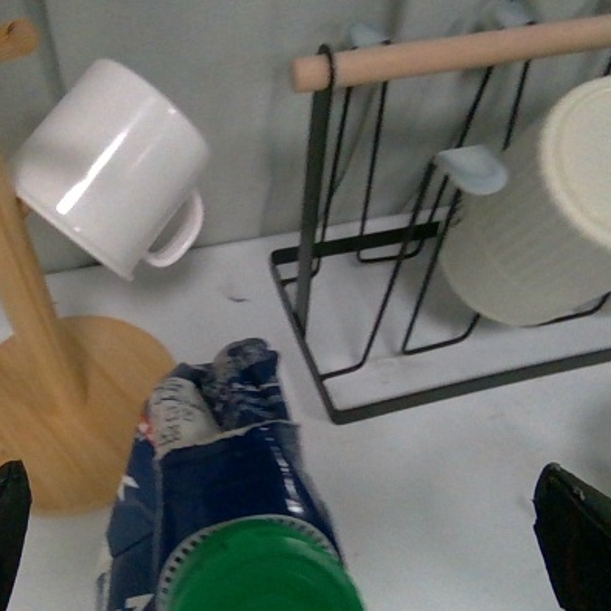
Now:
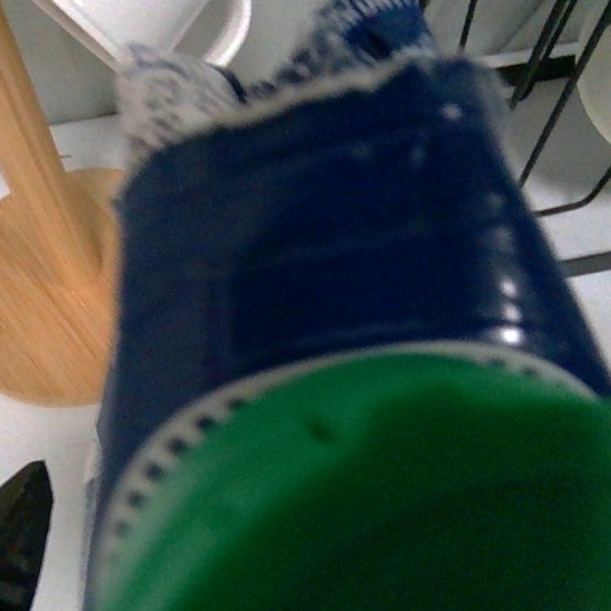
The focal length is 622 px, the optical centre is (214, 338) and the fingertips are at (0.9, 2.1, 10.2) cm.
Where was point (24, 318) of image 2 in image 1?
[24, 444]
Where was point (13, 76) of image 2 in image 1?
[32, 275]
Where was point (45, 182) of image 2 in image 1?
[49, 341]
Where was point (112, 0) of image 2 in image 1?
[104, 229]
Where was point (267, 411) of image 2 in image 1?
[210, 540]
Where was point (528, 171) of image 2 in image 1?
[416, 313]
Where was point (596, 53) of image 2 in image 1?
[448, 239]
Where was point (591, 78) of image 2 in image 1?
[447, 256]
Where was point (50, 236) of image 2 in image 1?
[49, 379]
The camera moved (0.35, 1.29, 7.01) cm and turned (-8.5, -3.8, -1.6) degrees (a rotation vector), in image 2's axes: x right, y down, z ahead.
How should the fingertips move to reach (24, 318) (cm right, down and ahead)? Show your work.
In image 1: (24, 444)
Lens distortion: small
With the camera's turn undone = (24, 444) rotated by (8.5, 3.8, 1.6) degrees = (69, 345)
Shift in x = 69 - 24 = 45 px
Pixels from centre = 69 - 214 = -145 px
Depth = (focal length * move right - pixels from centre * move ahead) / shift = (622 * 0.35 - (-145) * 7.01) / 45 = (217.7 - (-1016.45)) / 45 = 1234.15 / 45 = 27.4 cm
Right of the camera = (x - centre x) * depth / focal length = (24 - 214) * 27.4 / 622 = -8.4 cm
Down from the camera = (y - centre y) * depth / focal length = (318 - 338) * 27.4 / 622 = -0.9 cm
Offset = (right, down, depth) - fingertips = (-8.4, -0.9, 27.4) - (0.9, 2.1, 10.2) = (-9.3, -3.0, 17.2) cm
Between the fingers? no
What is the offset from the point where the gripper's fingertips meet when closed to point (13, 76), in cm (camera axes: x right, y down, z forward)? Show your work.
In image 1: (32, 275)
Lens distortion: small
With the camera's turn undone = (32, 275) rotated by (8.5, 3.8, 1.6) degrees = (75, 177)
Shift in y = 177 - 76 = 101 px
Pixels from centre = 177 - 338 = -161 px
Depth = (focal length * move down - pixels from centre * move ahead) / shift = (622 * 1.29 - (-161) * 7.01) / 101 = (802.38 - (-1128.61)) / 101 = 1930.99 / 101 = 19.1 cm
Right of the camera = (x - centre x) * depth / focal length = (13 - 214) * 19.1 / 622 = -6.2 cm
Down from the camera = (y - centre y) * depth / focal length = (76 - 338) * 19.1 / 622 = -8.0 cm
Offset = (right, down, depth) - fingertips = (-6.2, -8.0, 19.1) - (0.9, 2.1, 10.2) = (-7.1, -10.1, 8.9) cm
Between the fingers? no
